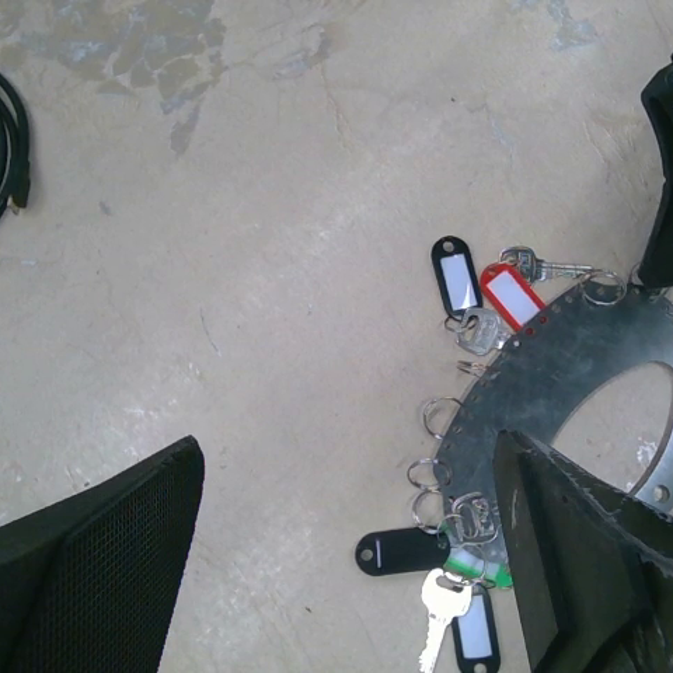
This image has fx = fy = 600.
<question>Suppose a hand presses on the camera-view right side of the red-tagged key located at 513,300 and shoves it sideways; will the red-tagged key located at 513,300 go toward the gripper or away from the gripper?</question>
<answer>toward the gripper</answer>
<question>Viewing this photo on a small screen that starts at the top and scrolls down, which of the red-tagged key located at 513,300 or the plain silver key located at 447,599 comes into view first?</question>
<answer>the red-tagged key</answer>
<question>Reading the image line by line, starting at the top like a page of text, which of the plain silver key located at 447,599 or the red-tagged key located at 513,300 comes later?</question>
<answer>the plain silver key</answer>
